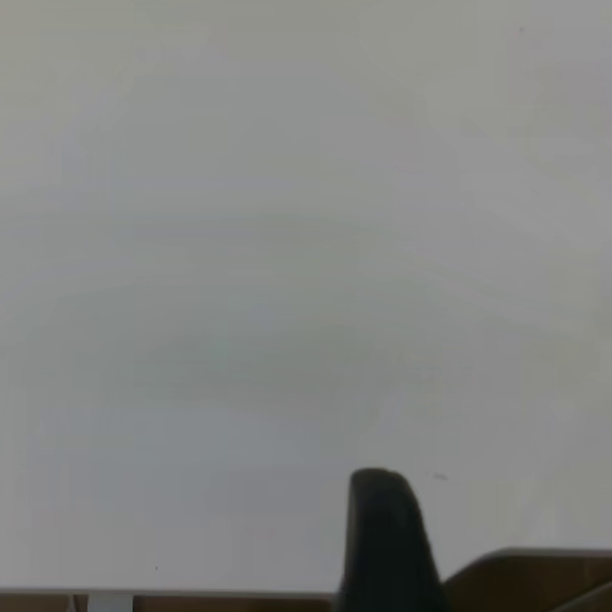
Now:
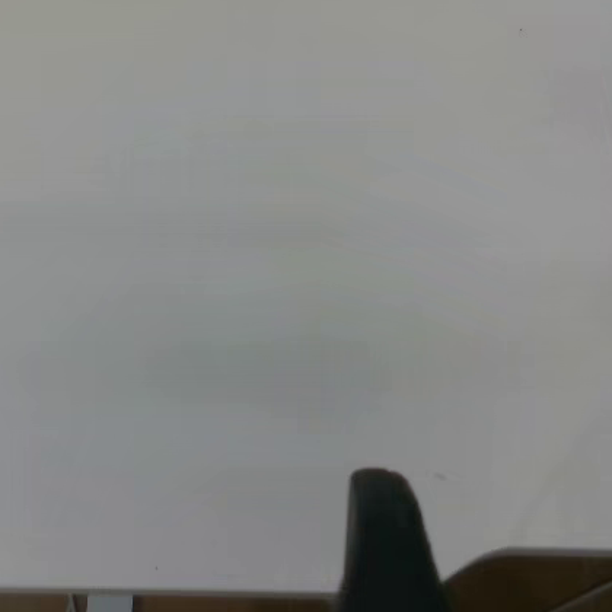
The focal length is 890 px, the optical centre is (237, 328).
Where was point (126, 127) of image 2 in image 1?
[125, 127]
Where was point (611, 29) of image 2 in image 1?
[610, 29]
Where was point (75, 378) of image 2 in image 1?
[73, 378]
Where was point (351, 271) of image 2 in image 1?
[351, 271]
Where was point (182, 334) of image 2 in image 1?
[181, 334]
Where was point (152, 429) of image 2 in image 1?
[151, 429]
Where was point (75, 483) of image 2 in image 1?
[73, 483]
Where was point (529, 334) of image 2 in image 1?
[528, 334]
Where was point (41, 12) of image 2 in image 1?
[40, 12]
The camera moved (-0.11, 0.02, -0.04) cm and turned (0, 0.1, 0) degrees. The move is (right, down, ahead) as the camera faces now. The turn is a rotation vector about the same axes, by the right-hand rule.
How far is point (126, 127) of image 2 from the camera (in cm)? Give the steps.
Match in image 1: (125, 127)
Lens distortion: small
Without the rotation = (125, 127) rotated by (0, -0.1, 0) degrees = (123, 127)
Parallax in x = 123 - 126 = -3 px, too small to triangulate
Depth ≈ 57.1 cm
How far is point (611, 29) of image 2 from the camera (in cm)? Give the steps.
Match in image 1: (610, 29)
Lens distortion: small
Without the rotation = (610, 29) rotated by (0, -0.1, 0) degrees = (608, 29)
Parallax in x = 608 - 611 = -3 px, too small to triangulate
Depth ≈ 59.6 cm
